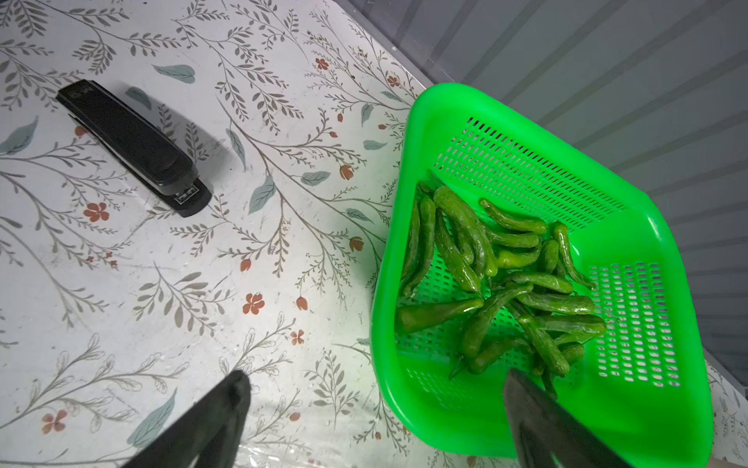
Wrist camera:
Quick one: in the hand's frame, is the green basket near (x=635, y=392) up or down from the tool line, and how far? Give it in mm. It's 196 millimeters down.
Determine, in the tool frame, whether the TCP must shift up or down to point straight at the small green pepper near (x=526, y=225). It's down.
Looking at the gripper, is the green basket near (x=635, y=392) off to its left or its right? I'd say right.
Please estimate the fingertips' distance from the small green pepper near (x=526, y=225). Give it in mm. The gap is 311 millimeters.
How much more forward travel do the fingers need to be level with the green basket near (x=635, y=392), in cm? Roughly 12.6 centimeters.
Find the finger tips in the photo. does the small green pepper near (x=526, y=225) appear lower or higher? The small green pepper near (x=526, y=225) is higher in the photo.
